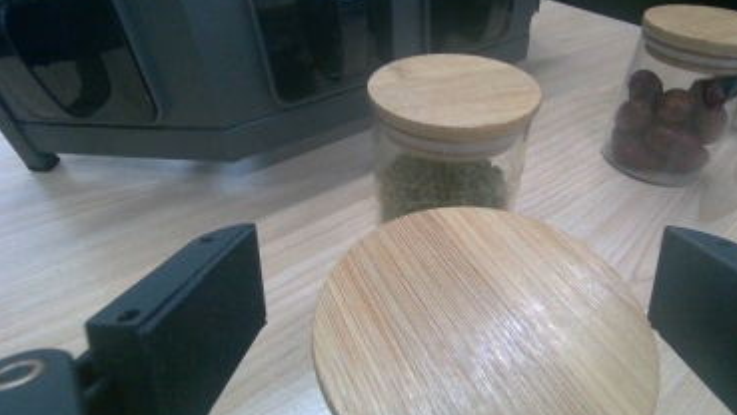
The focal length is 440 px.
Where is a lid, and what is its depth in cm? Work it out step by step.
Pixel: (486, 350)
Opposite edges: (314, 330), (650, 330)
Apparent span = 650 − 314 = 336 px
Real span ≈ 6.6 cm
Depth = focal length × real span ÷ apparent span = 440 × 6.6 ÷ 336 = 8.6 cm
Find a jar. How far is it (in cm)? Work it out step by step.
Pixel: (456, 100)
Opposite edges: (376, 140), (527, 128)
Apparent span = √((527 − 376)² + (140 − 128)²) = 151 px
Real span ≈ 5.7 cm
Depth = focal length × real span ÷ apparent span = 440 × 5.7 ÷ 151 = 16.6 cm
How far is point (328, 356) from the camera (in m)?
0.080
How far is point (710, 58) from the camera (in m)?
0.215
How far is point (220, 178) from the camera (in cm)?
26.3
